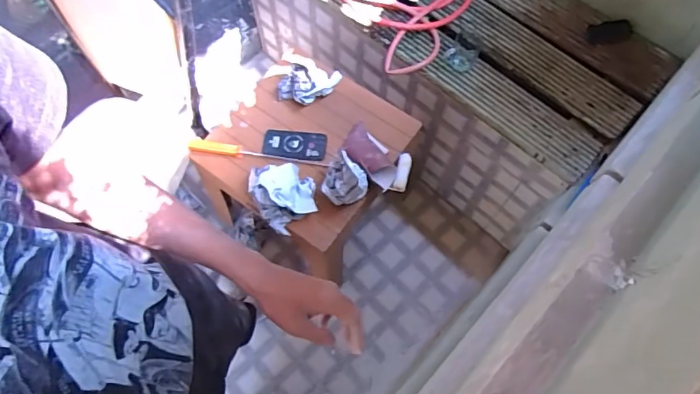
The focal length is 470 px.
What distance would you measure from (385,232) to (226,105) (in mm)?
890

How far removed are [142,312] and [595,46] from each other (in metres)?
1.328

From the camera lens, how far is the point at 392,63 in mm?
1359

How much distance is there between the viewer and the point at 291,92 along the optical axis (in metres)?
1.296

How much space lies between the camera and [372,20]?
130.5 centimetres

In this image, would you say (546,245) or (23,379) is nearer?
(23,379)

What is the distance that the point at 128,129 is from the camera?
125.9 centimetres

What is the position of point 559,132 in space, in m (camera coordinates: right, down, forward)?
(0.544, -0.168, 1.221)

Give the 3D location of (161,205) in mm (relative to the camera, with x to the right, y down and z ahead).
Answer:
(-203, 9, 508)

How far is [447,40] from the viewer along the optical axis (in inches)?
50.57

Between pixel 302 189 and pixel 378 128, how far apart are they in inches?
11.45

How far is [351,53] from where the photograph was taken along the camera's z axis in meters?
1.484

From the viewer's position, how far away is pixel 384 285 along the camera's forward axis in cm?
162.8

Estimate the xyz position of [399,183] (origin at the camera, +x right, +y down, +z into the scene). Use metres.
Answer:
(0.128, -0.034, 1.216)

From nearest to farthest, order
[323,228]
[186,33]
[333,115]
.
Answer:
[186,33] → [323,228] → [333,115]

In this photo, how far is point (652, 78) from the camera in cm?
122.7

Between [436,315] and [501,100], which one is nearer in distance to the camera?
[501,100]

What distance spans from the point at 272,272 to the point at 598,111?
3.479ft

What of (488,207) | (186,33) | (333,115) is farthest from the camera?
(488,207)

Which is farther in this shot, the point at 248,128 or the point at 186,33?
the point at 248,128

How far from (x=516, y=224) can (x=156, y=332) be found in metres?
1.243

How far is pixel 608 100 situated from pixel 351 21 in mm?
731

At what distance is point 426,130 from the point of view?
144.1cm
